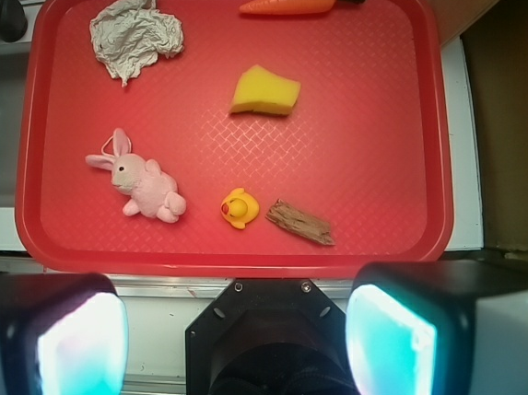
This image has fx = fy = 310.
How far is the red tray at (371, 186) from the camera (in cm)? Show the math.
Actual size ~ 43.3 cm
Edges: (23, 123), (446, 123)
Size in the image = 446 - 23 = 423 px
Distance from the camera = focal length * actual size / size in the image = 310 * 43.3 / 423 = 31.7 cm
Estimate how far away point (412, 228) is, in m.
0.30
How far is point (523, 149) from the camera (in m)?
0.25
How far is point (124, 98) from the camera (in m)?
0.32
